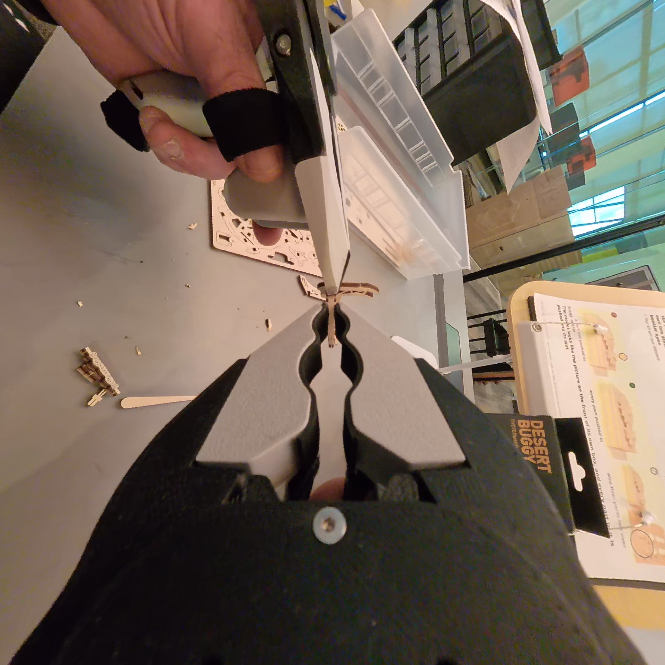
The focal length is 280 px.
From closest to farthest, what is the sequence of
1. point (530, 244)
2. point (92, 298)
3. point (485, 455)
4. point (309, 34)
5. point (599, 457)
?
point (485, 455) → point (309, 34) → point (92, 298) → point (599, 457) → point (530, 244)

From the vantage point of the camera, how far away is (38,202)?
0.163 meters

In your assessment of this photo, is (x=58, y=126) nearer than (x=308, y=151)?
No

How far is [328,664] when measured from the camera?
3.6cm

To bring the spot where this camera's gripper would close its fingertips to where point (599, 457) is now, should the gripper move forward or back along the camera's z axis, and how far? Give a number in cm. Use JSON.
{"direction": "forward", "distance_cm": 13.1}

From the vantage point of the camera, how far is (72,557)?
0.484ft

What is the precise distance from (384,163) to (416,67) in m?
0.446

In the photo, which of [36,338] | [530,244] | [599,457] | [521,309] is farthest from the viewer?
[530,244]

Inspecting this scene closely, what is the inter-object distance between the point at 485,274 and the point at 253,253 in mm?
1869

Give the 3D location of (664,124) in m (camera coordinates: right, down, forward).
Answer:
(4.830, -3.018, 4.055)

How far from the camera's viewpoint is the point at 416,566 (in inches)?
1.76

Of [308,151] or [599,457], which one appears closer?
[308,151]

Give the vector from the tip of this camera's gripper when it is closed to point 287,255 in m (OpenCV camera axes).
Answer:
(-0.048, -0.066, 0.142)

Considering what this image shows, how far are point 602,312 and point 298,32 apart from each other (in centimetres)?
42.8

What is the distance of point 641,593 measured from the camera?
0.248 meters

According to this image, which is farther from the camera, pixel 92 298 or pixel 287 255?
pixel 287 255

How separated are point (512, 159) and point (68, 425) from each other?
81.5 centimetres

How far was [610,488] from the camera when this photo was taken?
274 mm

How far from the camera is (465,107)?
490mm

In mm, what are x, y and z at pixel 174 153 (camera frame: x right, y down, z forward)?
(-81, -92, 144)

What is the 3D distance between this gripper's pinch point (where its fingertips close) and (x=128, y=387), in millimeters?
143

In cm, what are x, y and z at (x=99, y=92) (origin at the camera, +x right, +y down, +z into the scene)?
(-16.4, -16.8, 19.6)

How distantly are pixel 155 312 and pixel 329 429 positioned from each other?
197 millimetres

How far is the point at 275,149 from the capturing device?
0.126m

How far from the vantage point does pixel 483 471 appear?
6.2cm

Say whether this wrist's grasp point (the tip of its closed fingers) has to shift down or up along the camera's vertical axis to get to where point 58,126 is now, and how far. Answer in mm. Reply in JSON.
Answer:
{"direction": "up", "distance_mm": 115}

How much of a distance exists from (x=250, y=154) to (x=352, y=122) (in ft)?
1.310
